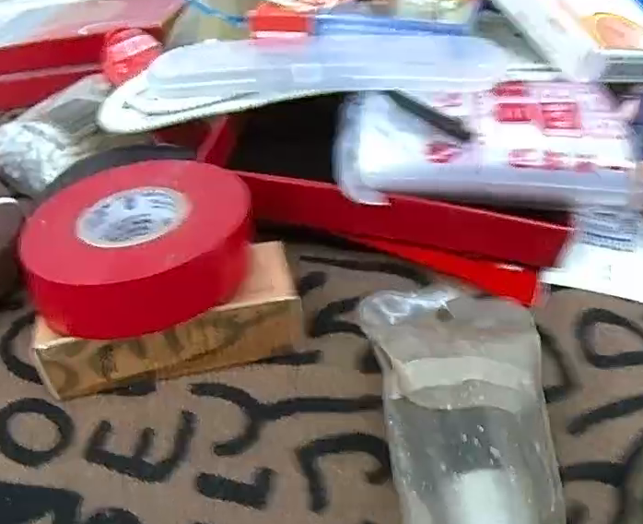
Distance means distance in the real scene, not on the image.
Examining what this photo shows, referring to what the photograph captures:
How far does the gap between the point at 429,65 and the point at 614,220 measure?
100mm

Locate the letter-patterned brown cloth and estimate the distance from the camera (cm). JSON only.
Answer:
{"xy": [17, 445], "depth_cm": 19.3}

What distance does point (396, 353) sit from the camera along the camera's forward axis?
19.2 centimetres

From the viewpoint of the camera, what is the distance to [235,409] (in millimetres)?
203

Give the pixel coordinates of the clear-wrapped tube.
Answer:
(469,454)

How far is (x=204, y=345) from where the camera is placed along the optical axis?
20.9cm

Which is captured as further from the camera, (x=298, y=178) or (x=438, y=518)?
(x=298, y=178)

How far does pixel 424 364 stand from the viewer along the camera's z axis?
185 millimetres

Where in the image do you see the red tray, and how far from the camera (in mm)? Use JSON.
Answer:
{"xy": [404, 209], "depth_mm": 237}

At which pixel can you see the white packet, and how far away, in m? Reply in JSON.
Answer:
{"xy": [496, 140], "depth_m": 0.229}

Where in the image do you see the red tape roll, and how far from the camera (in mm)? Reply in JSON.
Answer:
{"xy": [137, 251], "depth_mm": 196}

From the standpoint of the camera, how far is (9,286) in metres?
0.239

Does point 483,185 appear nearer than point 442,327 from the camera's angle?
No

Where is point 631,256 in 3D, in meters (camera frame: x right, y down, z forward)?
(0.121, -0.005, 0.252)

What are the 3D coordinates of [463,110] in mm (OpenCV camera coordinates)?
(49, -56, 243)

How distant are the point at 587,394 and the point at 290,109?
171mm

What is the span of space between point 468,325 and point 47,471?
13.2 cm

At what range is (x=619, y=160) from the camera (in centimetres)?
21.9

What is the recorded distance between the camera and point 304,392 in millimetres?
208

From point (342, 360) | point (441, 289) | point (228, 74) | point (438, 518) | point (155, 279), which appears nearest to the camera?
point (438, 518)

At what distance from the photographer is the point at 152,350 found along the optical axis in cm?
20.5

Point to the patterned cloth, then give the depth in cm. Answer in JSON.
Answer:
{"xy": [156, 482], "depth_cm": 18.3}

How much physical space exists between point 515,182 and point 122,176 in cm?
13.5
